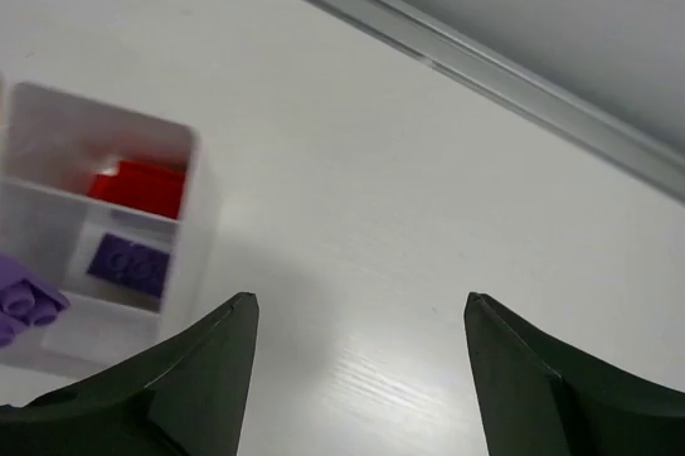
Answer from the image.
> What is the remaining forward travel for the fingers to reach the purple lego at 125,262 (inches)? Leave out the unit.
5.0
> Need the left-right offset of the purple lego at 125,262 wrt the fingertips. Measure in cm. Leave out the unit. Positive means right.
-16.5
